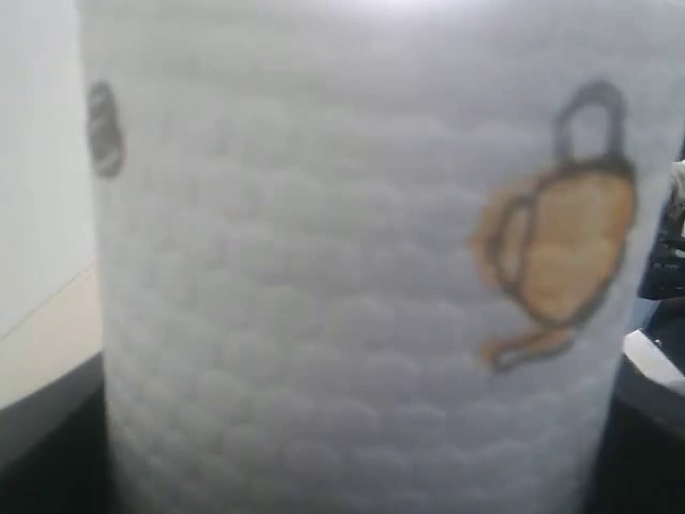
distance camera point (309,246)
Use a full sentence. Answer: The camera is separated from point (309,246) by 5.3 cm.
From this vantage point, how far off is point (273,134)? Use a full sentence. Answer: Point (273,134) lies at roughly 5.1 cm from the camera.
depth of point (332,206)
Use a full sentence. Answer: The range from the camera to point (332,206) is 5.1 cm.
